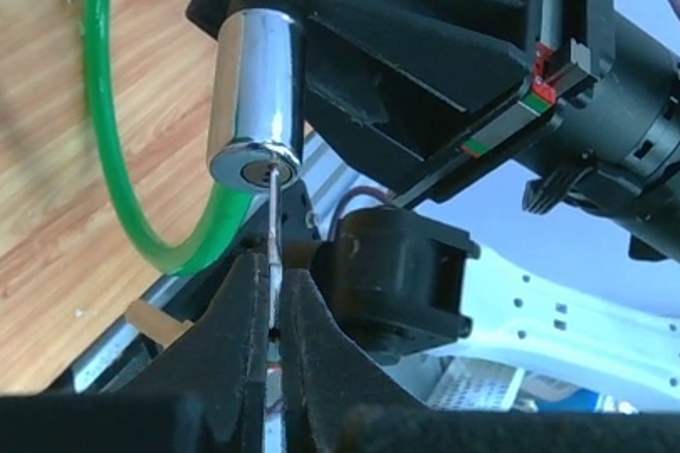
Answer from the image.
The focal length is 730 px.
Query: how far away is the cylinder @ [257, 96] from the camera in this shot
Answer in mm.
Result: 160 mm
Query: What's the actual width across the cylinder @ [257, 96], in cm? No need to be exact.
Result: 2 cm
